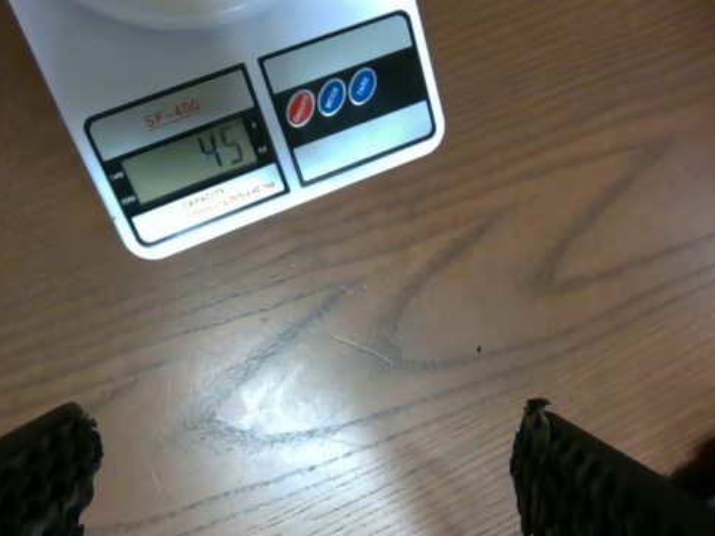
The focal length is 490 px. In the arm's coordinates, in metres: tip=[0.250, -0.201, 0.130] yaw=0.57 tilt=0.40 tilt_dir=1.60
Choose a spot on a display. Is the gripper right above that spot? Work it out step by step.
Display: pixel (212, 154)
Where the gripper would land: (246, 307)
Offset right in the picture ≈ -0.015 m
Offset up in the picture ≈ 0.068 m
Picture right, in the arm's axes = (cos(yaw), sin(yaw)) = (cos(0.57), sin(0.57)) = (0.842, 0.540)
Picture up, in the arm's axes = (-sin(yaw), cos(yaw)) = (-0.540, 0.842)
Move = offset right × picture right + offset up × picture up = -0.015 × (0.842, 0.540) + 0.068 × (-0.540, 0.842) = (-0.049, 0.049) m
New position = tip + move = (0.250, -0.201) + (-0.049, 0.049) = (0.201, -0.152) m
Distance to move = √((-0.049)² + 0.049²) = 0.069 m
Lined up (within 0.02 m)? 0.069 ≥ 0.02, so no
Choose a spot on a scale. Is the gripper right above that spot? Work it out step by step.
Scale: pixel (236, 116)
Where the gripper would land: (246, 307)
Offset right in the picture ≈ -0.005 m
Offset up in the picture ≈ 0.083 m
Picture right, in the arm's axes = (cos(yaw), sin(yaw)) = (cos(0.57), sin(0.57)) = (0.842, 0.540)
Picture up, in the arm's axes = (-sin(yaw), cos(yaw)) = (-0.540, 0.842)
Move = offset right × picture right + offset up × picture up = -0.005 × (0.842, 0.540) + 0.083 × (-0.540, 0.842) = (-0.049, 0.067) m
New position = tip + move = (0.250, -0.201) + (-0.049, 0.067) = (0.201, -0.134) m
Distance to move = √((-0.049)² + 0.067²) = 0.083 m
Lined up (within 0.02 m)? 0.083 ≥ 0.02, so no
